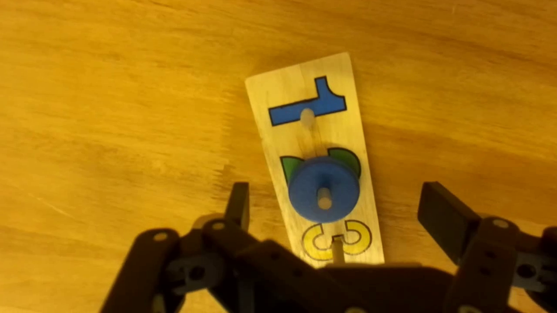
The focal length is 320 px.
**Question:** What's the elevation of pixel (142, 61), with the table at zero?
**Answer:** 0mm

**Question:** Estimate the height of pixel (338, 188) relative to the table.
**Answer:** 16mm

